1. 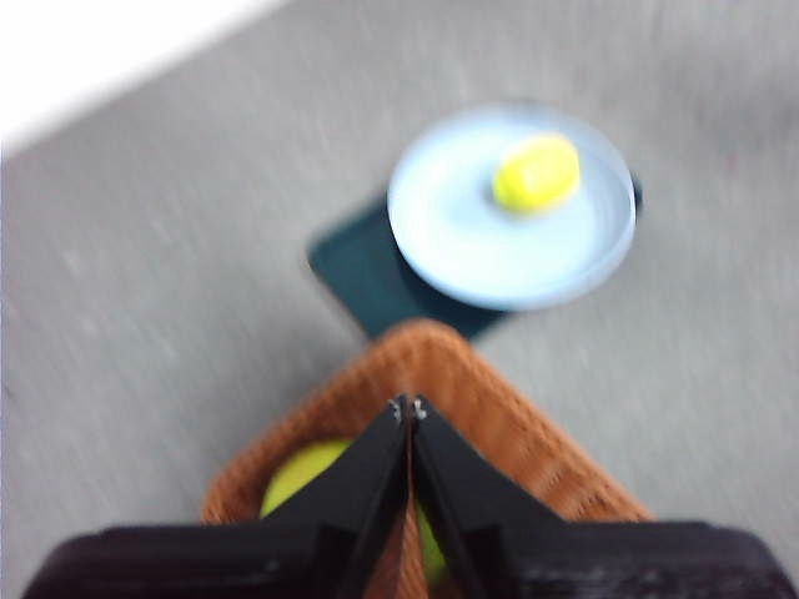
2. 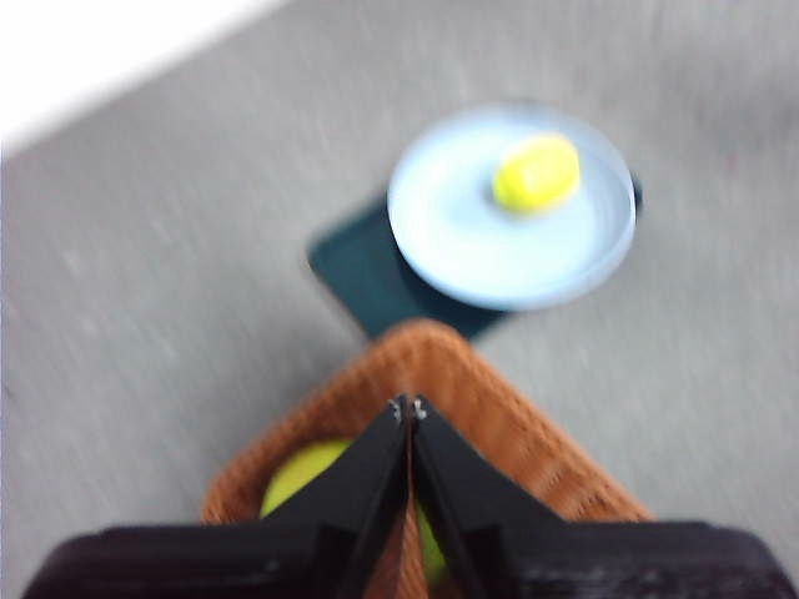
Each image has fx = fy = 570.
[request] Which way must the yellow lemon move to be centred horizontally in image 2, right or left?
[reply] left
